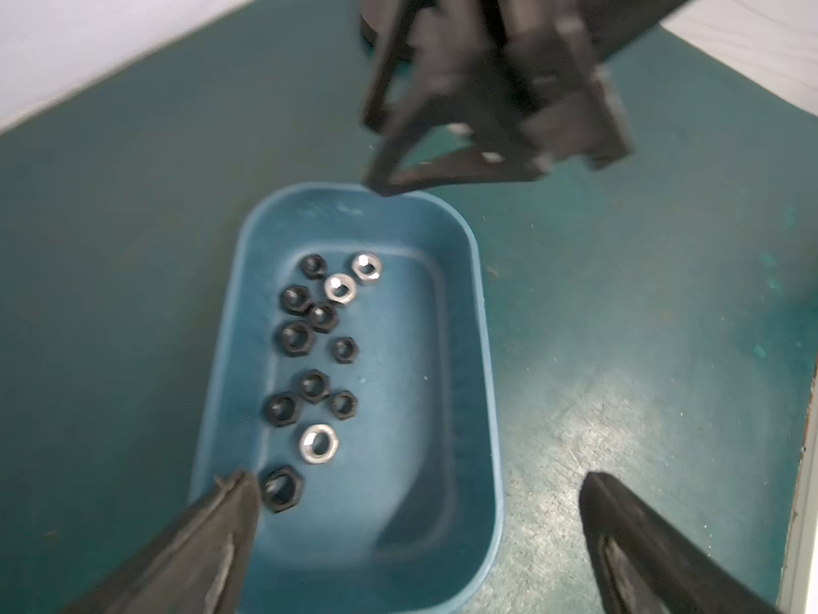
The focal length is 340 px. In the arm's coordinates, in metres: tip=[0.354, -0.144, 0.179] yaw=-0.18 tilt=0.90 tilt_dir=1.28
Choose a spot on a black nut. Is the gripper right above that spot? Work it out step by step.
Black nut: at (283, 482)
Where the gripper would land: (387, 475)
Offset right in the picture: about -0.069 m
Offset up in the picture: about -0.003 m
Picture right, in the arm's axes = (cos(yaw), sin(yaw)) = (cos(-0.18), sin(-0.18)) = (0.984, -0.179)
Picture up, in the arm's axes = (-sin(yaw), cos(yaw)) = (0.179, 0.984)
Move = offset right * picture right + offset up * picture up = -0.069 * (0.984, -0.179) + (-0.003) * (0.179, 0.984) = (-0.068, 0.009) m
Target = tip + move = (0.354, -0.144) + (-0.068, 0.009) = (0.286, -0.135) m
Length of the move = sqrt((-0.068)^2 + 0.009^2) = 0.069 m
Lined up (within 0.02 m)? 0.069 >= 0.02, so no
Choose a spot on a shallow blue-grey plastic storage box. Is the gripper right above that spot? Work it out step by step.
Shallow blue-grey plastic storage box: at (385, 540)
Where the gripper would land: (387, 475)
Offset right in the picture: about 0.001 m
Offset up in the picture: about -0.036 m
Picture right, in the arm's axes = (cos(yaw), sin(yaw)) = (cos(-0.18), sin(-0.18)) = (0.984, -0.179)
Picture up, in the arm's axes = (-sin(yaw), cos(yaw)) = (0.179, 0.984)
Move = offset right * picture right + offset up * picture up = 0.001 * (0.984, -0.179) + (-0.036) * (0.179, 0.984) = (-0.005, -0.036) m
Target = tip + move = (0.354, -0.144) + (-0.005, -0.036) = (0.349, -0.180) m
Length of the move = sqrt((-0.005)^2 + (-0.036)^2) = 0.036 m
Lined up (within 0.02 m)? 0.036 >= 0.02, so no
